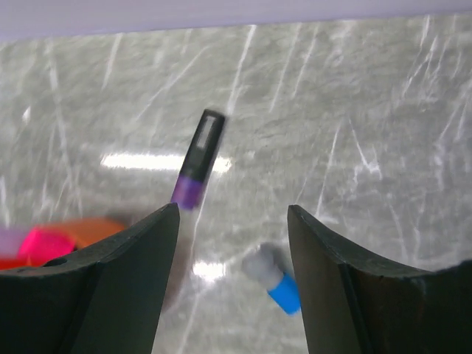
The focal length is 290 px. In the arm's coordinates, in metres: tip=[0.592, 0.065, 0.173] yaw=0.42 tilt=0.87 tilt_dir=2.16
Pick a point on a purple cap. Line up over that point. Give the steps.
Purple cap: pixel (187, 191)
Spot straight below the gripper: (266, 189)
Gap right in the picture ≈ -0.081 m
Gap up in the picture ≈ -0.002 m
Picture right, in the arm's axes = (cos(yaw), sin(yaw)) = (cos(0.42), sin(0.42)) = (0.913, 0.408)
Picture up, in the arm's axes = (-sin(yaw), cos(yaw)) = (-0.408, 0.913)
Move = gap right * picture right + gap up * picture up = -0.081 * (0.913, 0.408) + (-0.002) * (-0.408, 0.913) = (-0.073, -0.035) m
Goal = tip + move = (0.592, 0.065) + (-0.073, -0.035) = (0.519, 0.030) m
Distance to move = sqrt((-0.073)^2 + (-0.035)^2) = 0.081 m
Lined up already (within 0.02 m)? 0.081 >= 0.02, so no
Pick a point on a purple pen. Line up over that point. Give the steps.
Purple pen: pixel (202, 151)
Spot straight below the gripper: (266, 189)
Gap right in the picture ≈ -0.065 m
Gap up in the picture ≈ 0.039 m
Picture right, in the arm's axes = (cos(yaw), sin(yaw)) = (cos(0.42), sin(0.42)) = (0.913, 0.408)
Picture up, in the arm's axes = (-sin(yaw), cos(yaw)) = (-0.408, 0.913)
Move = gap right * picture right + gap up * picture up = -0.065 * (0.913, 0.408) + 0.039 * (-0.408, 0.913) = (-0.075, 0.009) m
Goal = tip + move = (0.592, 0.065) + (-0.075, 0.009) = (0.517, 0.074) m
Distance to move = sqrt((-0.075)^2 + 0.009^2) = 0.076 m
Lined up already (within 0.02 m)? 0.076 >= 0.02, so no
